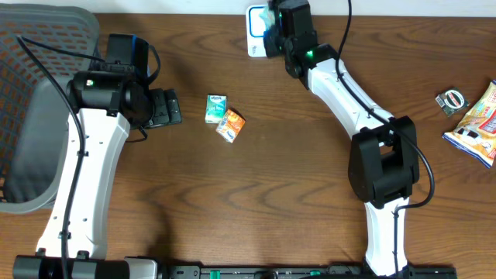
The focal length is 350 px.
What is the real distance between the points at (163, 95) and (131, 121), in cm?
15.6
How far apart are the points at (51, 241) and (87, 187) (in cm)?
6.8
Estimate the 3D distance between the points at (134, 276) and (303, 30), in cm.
53.1
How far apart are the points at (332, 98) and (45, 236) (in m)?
0.462
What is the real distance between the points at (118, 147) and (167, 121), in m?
0.178
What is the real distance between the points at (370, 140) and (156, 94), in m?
0.376
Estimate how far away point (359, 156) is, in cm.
52.2
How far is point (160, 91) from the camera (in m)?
0.642
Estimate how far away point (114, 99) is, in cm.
44.9
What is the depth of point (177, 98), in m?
0.669
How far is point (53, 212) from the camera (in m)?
0.406
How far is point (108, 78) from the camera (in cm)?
46.2
